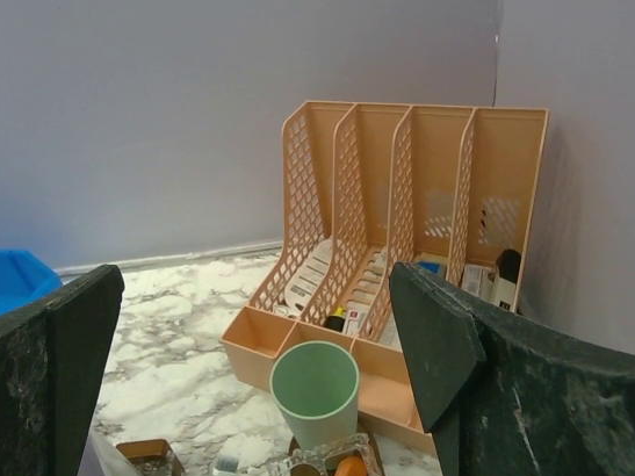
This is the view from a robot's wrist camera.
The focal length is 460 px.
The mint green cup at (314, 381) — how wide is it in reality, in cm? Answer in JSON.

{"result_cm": 8.5}

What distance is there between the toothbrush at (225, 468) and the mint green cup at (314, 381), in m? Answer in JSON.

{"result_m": 0.163}

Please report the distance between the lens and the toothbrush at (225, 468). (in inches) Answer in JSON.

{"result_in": 21.3}

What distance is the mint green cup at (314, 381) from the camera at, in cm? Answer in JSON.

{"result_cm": 49.9}

